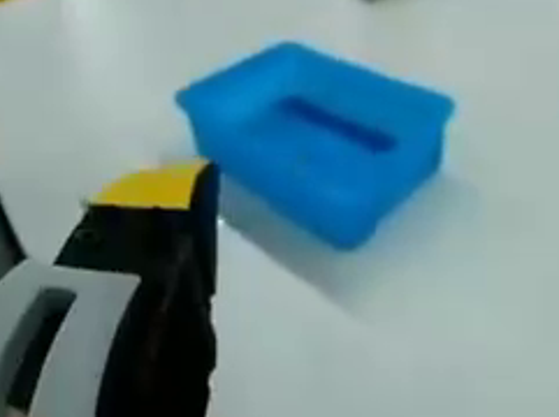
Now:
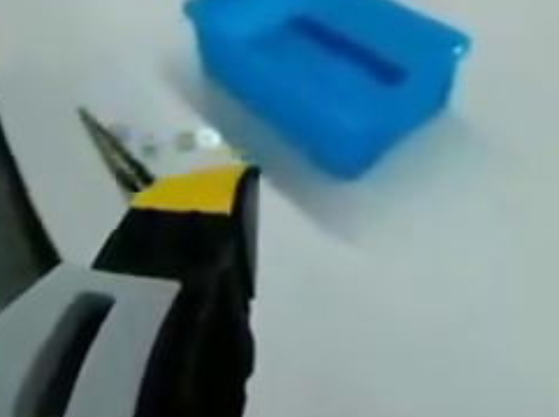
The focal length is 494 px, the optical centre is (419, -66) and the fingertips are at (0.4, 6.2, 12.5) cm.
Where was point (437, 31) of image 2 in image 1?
[424, 97]
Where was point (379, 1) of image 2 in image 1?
[365, 75]
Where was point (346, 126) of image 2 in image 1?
[342, 198]
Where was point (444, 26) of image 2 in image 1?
[430, 92]
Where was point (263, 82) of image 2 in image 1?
[258, 163]
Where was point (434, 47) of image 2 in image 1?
[422, 113]
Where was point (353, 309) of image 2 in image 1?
[362, 370]
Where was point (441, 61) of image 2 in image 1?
[430, 126]
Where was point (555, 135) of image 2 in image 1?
[551, 176]
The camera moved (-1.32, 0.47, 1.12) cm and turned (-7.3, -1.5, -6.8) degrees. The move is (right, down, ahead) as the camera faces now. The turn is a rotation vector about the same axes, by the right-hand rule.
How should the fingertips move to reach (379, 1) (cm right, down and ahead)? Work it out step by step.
Same point in image 1: (365, 75)
Lens distortion: too large to triangulate
Estimated depth ~ 35.5 cm
Right of the camera = (x - centre x) * depth / focal length = (379 - 419) * 35.5 / 494 = -2.9 cm
Down from the camera = (y - centre y) * depth / focal length = (1 - (-66)) * 35.5 / 494 = 4.8 cm
From the fingertips = (right, down, depth) - fingertips = (-2.9, 4.8, 35.5) - (0.4, 6.2, 12.5) = (-3.3, -1.4, 23.0) cm
Is that point where the fingertips would close? no
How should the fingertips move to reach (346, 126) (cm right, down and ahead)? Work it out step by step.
Same point in image 1: (342, 198)
Lens distortion: too large to triangulate
Estimated depth ~ 23.4 cm
Right of the camera ~ -3.7 cm
Down from the camera ~ 9.7 cm
From the fingertips = (right, down, depth) - fingertips = (-3.7, 9.7, 23.4) - (0.4, 6.2, 12.5) = (-4.1, 3.5, 10.9) cm
Is that point where the fingertips would close? no
